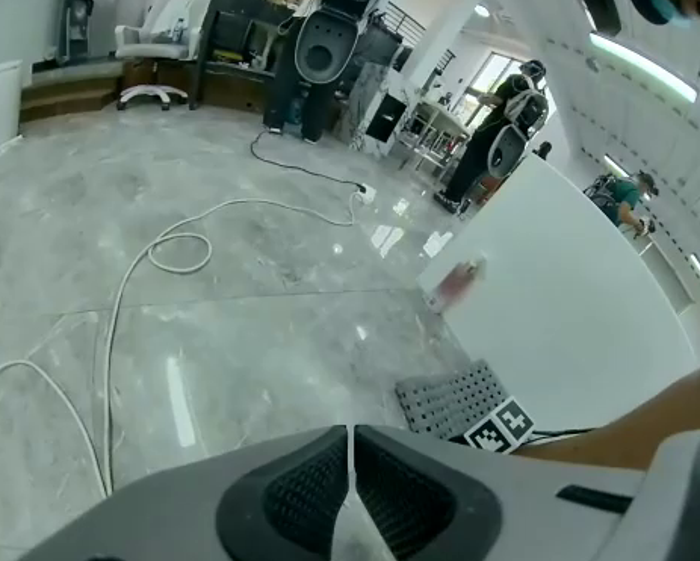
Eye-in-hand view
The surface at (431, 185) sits 2712 mm from the camera.
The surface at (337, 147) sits 1924 mm from the camera.
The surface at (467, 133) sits 2447 mm from the camera.
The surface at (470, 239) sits 712 mm from the camera.
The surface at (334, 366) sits 468 mm from the camera.
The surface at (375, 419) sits 416 mm from the camera.
